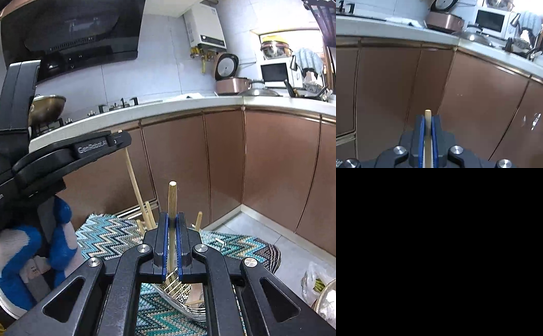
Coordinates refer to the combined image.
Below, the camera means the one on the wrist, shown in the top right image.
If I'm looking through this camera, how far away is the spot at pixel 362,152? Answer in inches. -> 22.2 inches
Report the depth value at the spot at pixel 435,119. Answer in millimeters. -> 118 millimeters
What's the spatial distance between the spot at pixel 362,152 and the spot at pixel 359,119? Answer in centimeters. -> 18.3 centimeters
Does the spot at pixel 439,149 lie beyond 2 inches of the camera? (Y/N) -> Y
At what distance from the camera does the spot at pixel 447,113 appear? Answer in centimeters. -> 98.2 centimeters
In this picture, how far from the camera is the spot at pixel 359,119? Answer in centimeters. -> 49.6 centimeters
